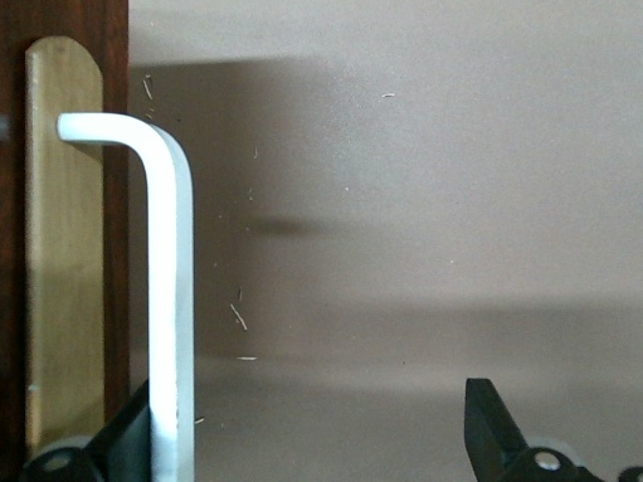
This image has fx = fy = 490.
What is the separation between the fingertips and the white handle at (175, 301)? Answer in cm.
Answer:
Approx. 6.5 cm.
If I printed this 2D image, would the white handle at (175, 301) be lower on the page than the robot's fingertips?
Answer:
No.
